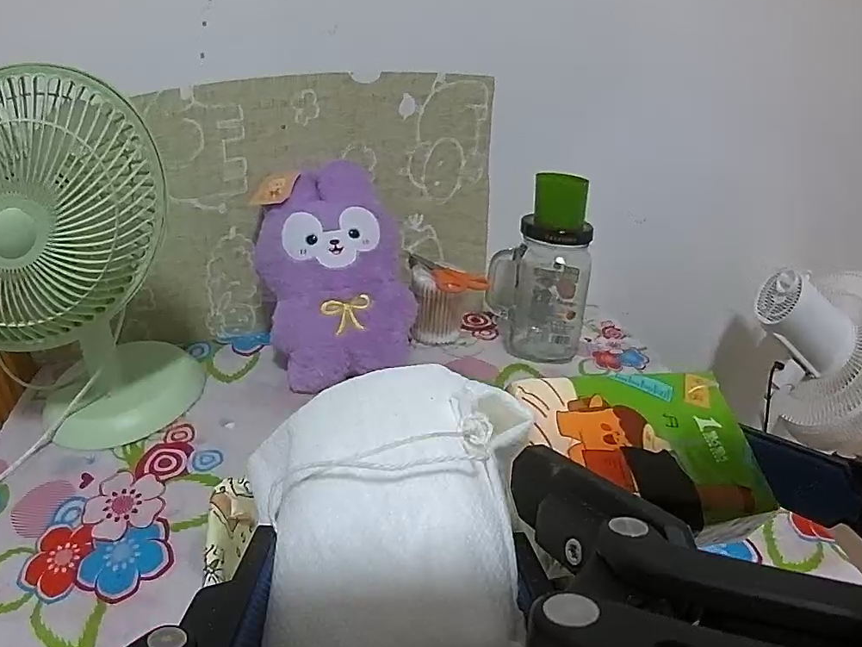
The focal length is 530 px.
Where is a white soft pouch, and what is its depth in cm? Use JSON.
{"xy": [392, 619], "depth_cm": 9.1}
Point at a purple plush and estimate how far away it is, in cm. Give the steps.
Pixel: (325, 245)
Opposite edges: (270, 290), (398, 258)
Size in pixels = √((398 - 270)² + (290 - 258)²) = 132 px
Actual size ≈ 12.2 cm
Distance = focal length × actual size / size in pixels = 530 × 12.2 / 132 = 49.0 cm
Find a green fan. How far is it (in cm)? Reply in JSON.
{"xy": [28, 191], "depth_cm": 26.3}
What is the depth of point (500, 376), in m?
0.505
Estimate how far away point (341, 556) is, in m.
0.099
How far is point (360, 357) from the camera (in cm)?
47.8
